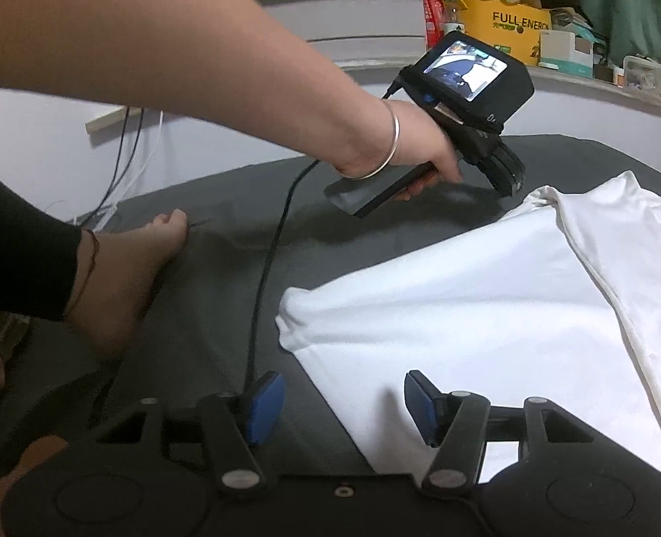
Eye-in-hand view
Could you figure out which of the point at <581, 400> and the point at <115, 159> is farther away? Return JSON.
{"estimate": "point at <115, 159>"}
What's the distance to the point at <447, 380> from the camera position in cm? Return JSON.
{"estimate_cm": 20.3}
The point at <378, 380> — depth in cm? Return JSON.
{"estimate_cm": 20.7}
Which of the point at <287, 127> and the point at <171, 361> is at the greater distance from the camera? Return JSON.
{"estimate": "point at <171, 361>"}
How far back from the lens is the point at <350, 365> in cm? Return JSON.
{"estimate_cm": 21.7}
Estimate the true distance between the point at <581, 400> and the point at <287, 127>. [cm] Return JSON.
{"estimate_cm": 24.6}
